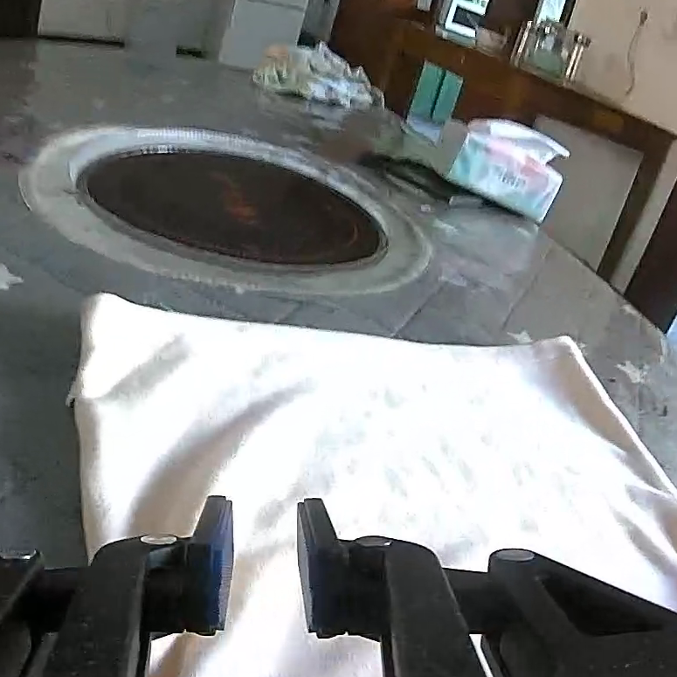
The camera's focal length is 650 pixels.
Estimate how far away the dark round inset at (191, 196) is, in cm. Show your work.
Physical span ≈ 23.7 cm
Edges: (83, 171), (385, 241)
Span in the image = √((385 - 83)² + (241 - 171)²) = 310 px
Depth = focal length · physical span / span in the image = 650 · 23.7 / 310 = 49.7 cm
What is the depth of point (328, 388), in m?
0.290
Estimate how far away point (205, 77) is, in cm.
84.8
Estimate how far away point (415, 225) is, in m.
0.527
